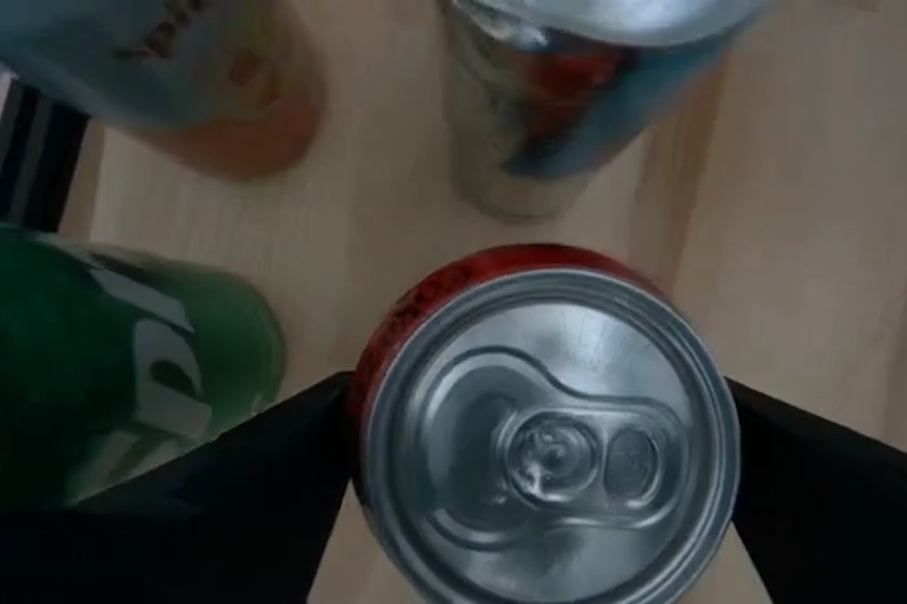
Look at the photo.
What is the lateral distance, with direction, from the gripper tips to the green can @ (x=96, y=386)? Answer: Looks like 3.0 in to the left.
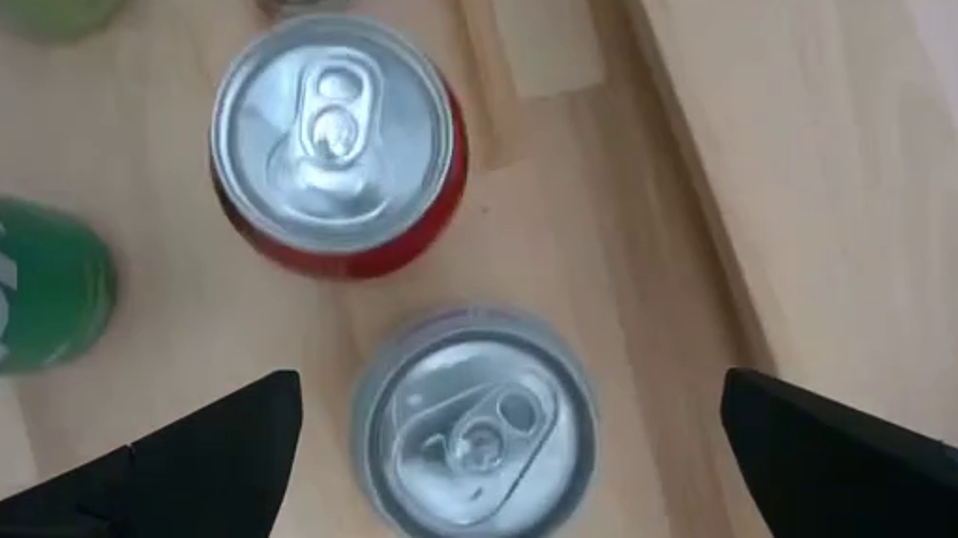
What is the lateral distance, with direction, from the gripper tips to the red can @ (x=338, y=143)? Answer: Looks like 1.5 in to the left.
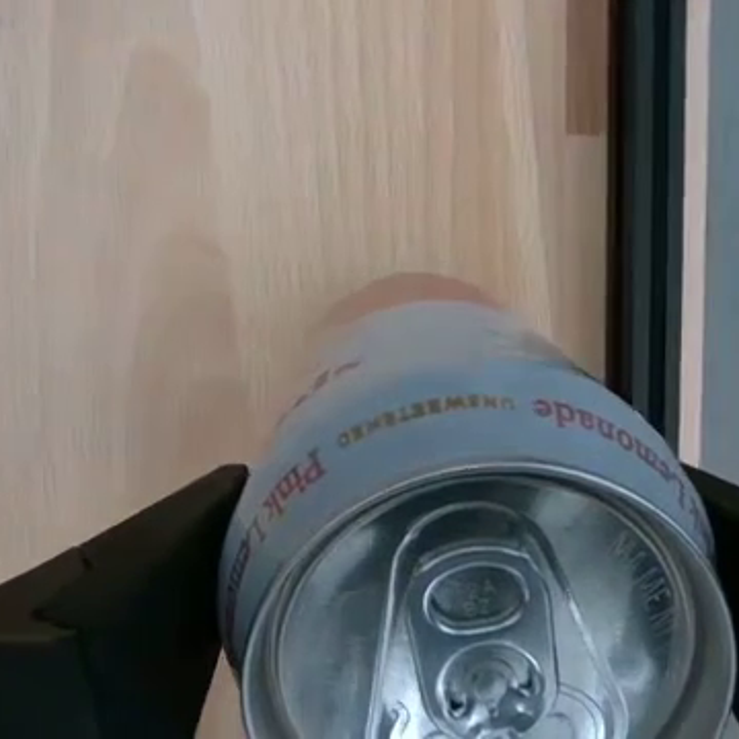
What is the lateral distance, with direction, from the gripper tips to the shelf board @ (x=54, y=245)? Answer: Looks like 4.0 in to the left.
